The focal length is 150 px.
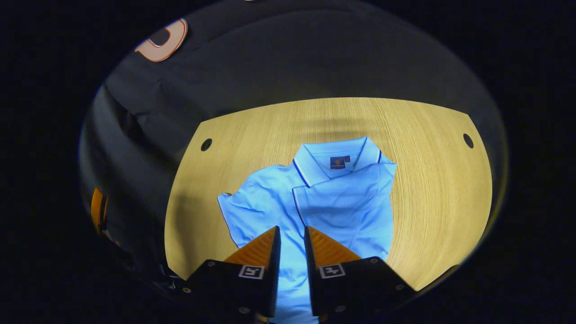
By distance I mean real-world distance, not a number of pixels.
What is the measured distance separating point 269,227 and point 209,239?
18.3 centimetres

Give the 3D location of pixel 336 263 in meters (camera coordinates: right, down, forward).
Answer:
(0.032, 0.075, 0.072)

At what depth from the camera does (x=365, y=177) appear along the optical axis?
0.220m

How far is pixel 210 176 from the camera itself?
1.194 ft

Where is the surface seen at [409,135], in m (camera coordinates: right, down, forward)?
(0.279, -0.079, 0.240)

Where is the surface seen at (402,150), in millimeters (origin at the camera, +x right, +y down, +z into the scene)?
(238, -35, 234)

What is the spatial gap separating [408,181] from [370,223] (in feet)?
0.392

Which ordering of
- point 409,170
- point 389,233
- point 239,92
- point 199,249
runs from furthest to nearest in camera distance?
point 239,92, point 199,249, point 409,170, point 389,233

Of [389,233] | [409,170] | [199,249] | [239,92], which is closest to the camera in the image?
[389,233]

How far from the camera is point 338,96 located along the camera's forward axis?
348mm

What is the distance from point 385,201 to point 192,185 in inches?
19.79

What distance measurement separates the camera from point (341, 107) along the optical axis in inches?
13.29

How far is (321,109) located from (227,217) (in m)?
0.382

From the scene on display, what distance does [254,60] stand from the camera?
9.32 inches

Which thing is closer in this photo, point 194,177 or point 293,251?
point 293,251

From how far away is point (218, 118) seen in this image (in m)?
0.513

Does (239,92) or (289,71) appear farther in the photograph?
(239,92)

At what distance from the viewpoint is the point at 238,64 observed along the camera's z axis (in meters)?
0.248

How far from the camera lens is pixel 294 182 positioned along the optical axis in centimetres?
26.9

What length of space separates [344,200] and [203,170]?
0.397 metres

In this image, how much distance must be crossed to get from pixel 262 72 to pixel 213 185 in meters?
0.352

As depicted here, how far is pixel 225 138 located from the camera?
421 millimetres

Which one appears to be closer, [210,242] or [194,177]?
[210,242]
